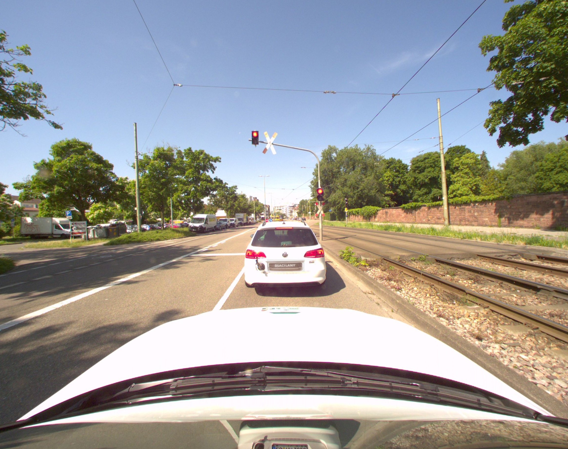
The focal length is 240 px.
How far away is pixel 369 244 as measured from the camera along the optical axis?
433 inches

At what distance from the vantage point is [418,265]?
7016 millimetres

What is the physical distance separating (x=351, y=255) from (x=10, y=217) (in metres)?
42.2

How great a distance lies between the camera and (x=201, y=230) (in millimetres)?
29919

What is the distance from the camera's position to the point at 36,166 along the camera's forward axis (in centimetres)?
1929

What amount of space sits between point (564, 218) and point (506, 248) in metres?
7.60

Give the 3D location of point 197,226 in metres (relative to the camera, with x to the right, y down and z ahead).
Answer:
(-10.85, 0.26, 29.66)

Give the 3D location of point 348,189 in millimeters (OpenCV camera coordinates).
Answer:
(13637, -7359, 50752)

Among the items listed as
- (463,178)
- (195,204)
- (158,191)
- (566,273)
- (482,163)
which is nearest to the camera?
(566,273)

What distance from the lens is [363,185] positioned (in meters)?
49.0

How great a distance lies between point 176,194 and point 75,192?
9.87 m

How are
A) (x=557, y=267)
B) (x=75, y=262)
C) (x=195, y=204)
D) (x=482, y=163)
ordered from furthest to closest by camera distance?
(x=482, y=163) > (x=195, y=204) > (x=75, y=262) > (x=557, y=267)

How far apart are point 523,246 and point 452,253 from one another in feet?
9.82

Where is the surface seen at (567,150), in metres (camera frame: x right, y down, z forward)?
(13.92, -3.58, 11.97)

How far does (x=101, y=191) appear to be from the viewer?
88.0 ft

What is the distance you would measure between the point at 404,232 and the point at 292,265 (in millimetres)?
14465

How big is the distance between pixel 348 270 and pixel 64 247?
22.4 meters

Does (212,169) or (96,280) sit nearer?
(96,280)

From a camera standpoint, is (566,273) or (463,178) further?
(463,178)

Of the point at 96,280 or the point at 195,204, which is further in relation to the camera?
the point at 195,204

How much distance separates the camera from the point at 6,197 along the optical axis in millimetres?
28664

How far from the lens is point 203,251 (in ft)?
37.9

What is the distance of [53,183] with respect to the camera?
20786 mm
